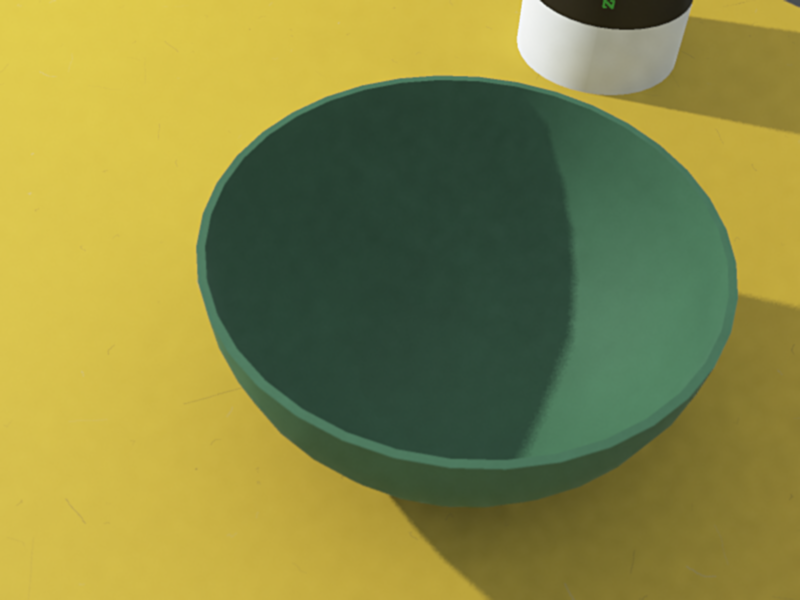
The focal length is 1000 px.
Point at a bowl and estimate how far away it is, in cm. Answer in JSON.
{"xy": [465, 287], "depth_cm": 42.8}
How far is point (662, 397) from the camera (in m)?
0.348
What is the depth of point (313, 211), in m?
0.408
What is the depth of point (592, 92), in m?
0.529
